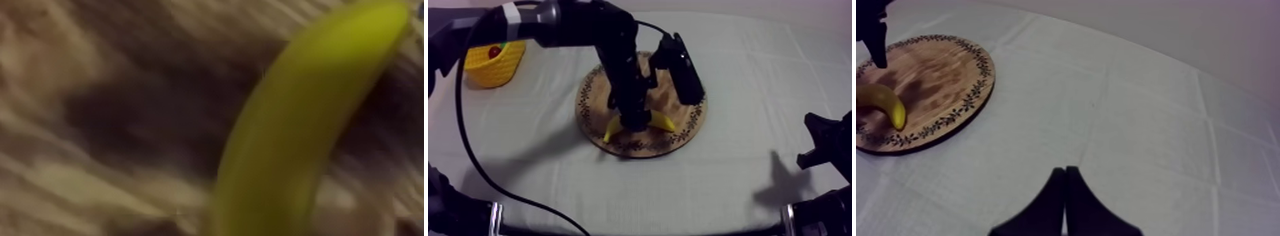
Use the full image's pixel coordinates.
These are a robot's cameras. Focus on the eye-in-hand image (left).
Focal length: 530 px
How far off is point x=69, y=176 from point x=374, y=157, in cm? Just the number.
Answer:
11.5
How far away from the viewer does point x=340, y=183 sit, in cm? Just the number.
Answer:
18.0
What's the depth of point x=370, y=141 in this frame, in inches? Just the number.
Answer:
6.9
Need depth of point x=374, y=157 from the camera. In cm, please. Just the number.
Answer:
17.7
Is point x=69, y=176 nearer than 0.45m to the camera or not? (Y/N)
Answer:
Y
